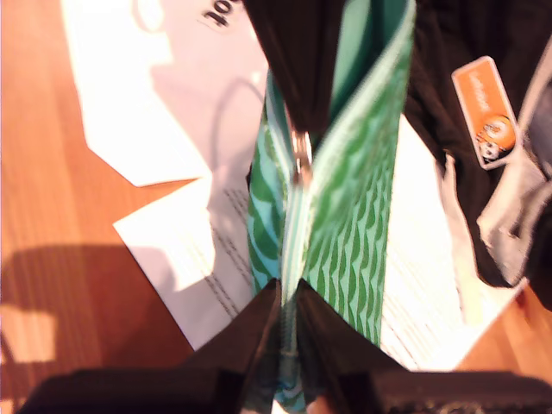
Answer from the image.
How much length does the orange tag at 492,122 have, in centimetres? At its longest, the orange tag at 492,122 measures roughly 10.2 centimetres.
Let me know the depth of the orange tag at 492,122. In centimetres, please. The orange tag at 492,122 lies at roughly 34.8 centimetres from the camera.
